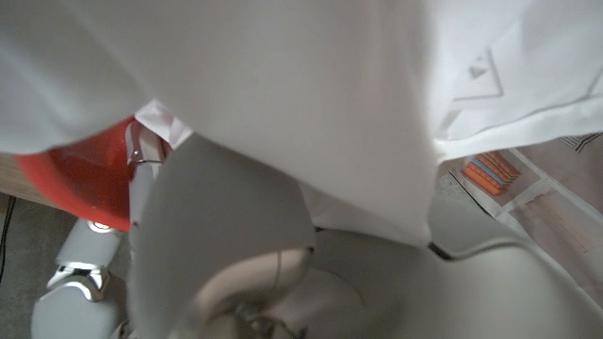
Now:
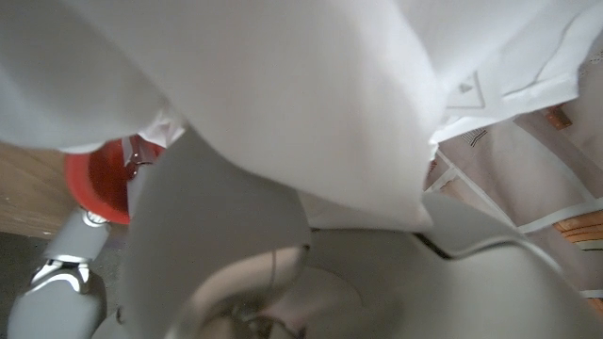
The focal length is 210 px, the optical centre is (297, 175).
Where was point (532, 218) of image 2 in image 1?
out of view
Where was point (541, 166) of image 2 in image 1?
out of view
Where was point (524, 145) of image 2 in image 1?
out of view
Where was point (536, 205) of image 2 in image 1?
out of view
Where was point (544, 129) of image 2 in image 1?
out of view
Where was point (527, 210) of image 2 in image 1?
out of view
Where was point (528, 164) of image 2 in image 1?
out of view
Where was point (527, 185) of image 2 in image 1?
out of view
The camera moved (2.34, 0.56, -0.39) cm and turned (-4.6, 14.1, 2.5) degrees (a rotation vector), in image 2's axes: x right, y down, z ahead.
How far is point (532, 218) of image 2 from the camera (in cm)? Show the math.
Same point in image 1: out of view, so can't triangulate
Estimated depth ≈ 49.1 cm
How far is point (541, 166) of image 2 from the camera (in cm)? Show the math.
Same point in image 1: out of view, so can't triangulate
Estimated depth ≈ 43.8 cm
